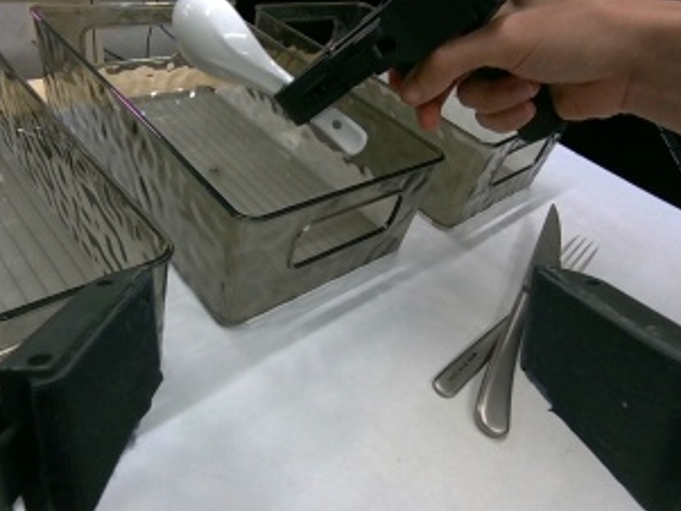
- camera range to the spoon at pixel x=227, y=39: 26.6 cm
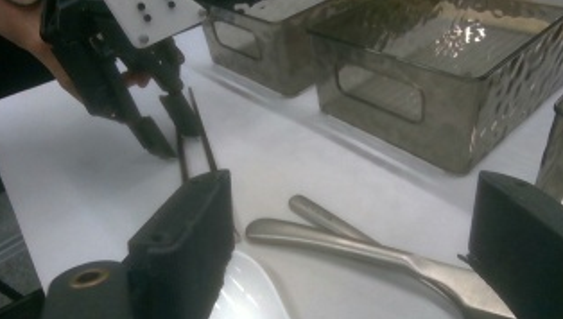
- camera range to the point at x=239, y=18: 37.7 cm
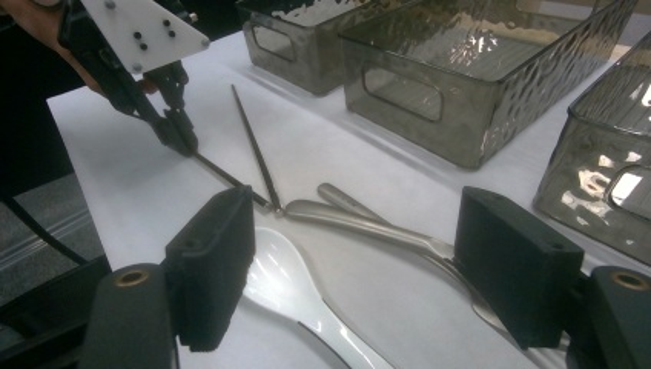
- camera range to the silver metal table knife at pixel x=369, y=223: 23.3 cm
